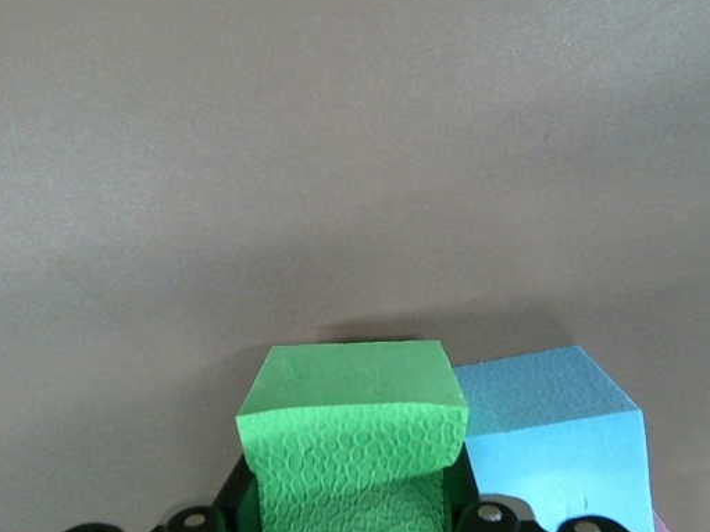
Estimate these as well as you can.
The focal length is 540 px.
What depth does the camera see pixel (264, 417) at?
13.2 centimetres
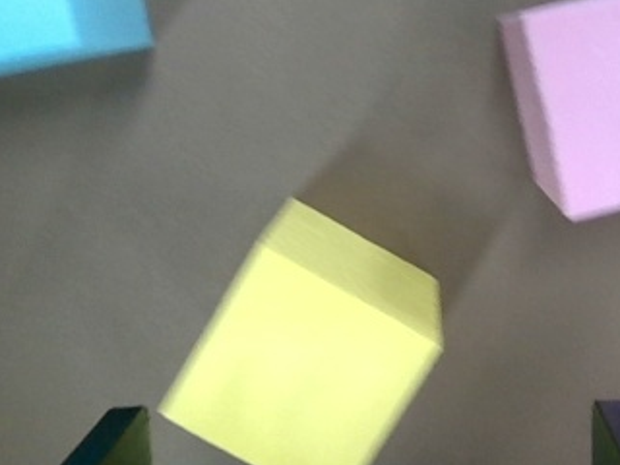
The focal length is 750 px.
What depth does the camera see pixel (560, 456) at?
28.6 centimetres
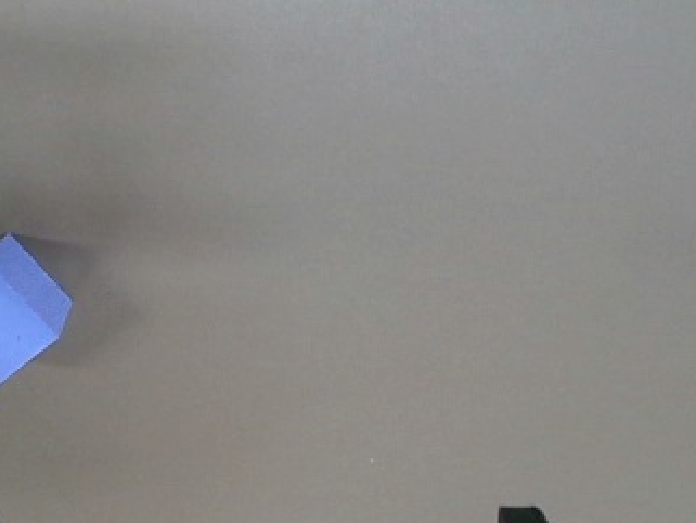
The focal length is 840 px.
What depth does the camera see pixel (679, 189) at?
57.9 centimetres
